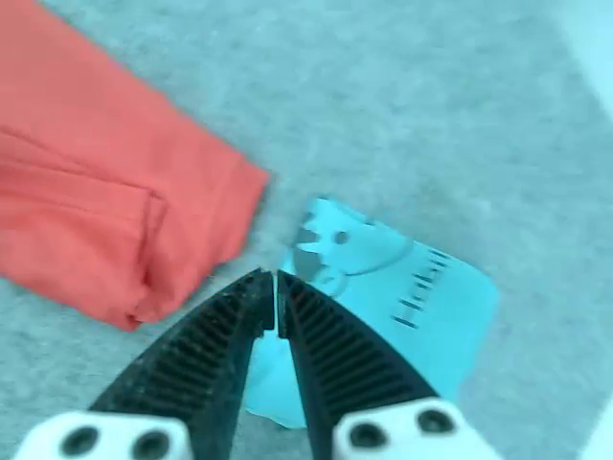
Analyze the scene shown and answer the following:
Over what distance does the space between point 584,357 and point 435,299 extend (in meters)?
0.207

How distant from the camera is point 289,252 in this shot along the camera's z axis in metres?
0.278

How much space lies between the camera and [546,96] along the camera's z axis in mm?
360

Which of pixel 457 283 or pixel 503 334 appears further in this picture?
pixel 503 334

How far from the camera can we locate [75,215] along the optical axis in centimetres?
23.9

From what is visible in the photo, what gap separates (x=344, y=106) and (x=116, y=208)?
0.158 metres

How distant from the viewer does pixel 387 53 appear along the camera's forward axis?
0.302 metres

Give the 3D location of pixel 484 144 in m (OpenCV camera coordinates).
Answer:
(0.142, -0.063, 0.342)

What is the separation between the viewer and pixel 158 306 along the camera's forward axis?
0.243 meters

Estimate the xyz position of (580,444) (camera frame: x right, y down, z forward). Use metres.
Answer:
(0.271, 0.214, 0.421)

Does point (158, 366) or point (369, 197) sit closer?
point (158, 366)

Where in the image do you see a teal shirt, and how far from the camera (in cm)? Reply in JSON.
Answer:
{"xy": [382, 296], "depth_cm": 30.5}

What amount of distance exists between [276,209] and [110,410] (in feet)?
0.686

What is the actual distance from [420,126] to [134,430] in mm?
291

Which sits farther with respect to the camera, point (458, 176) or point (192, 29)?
point (458, 176)

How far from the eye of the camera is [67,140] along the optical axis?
0.770ft

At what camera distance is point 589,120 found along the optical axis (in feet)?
1.253

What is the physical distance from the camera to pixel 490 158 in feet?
1.134
